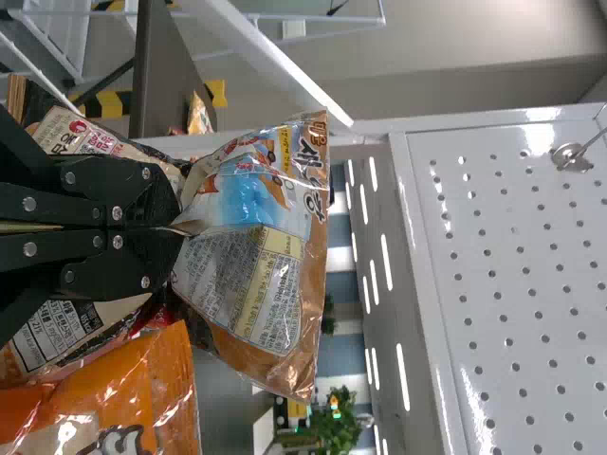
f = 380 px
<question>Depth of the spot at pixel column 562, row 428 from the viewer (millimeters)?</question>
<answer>Depth: 232 millimeters.</answer>
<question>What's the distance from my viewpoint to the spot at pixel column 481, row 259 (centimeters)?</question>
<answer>That's 27.8 centimeters.</answer>
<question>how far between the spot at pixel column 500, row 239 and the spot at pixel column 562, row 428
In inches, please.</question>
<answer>Estimated: 5.1 inches.</answer>
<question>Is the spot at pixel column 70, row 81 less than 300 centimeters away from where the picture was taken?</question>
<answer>yep</answer>
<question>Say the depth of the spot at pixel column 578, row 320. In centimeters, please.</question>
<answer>I'd estimate 25.8 centimeters.</answer>
